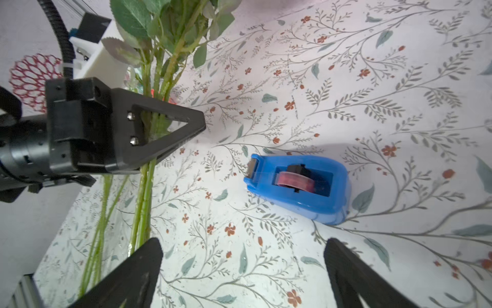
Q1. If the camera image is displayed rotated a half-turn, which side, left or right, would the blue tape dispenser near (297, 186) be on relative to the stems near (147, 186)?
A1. left

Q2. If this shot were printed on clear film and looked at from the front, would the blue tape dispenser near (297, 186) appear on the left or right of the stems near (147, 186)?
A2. right

